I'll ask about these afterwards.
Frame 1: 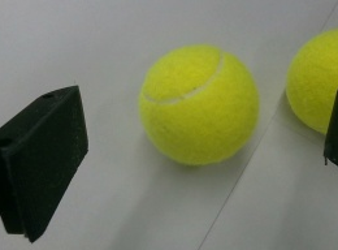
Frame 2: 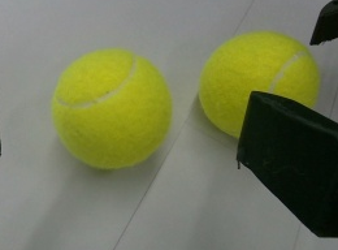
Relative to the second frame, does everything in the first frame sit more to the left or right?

right

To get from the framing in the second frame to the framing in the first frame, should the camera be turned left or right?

left

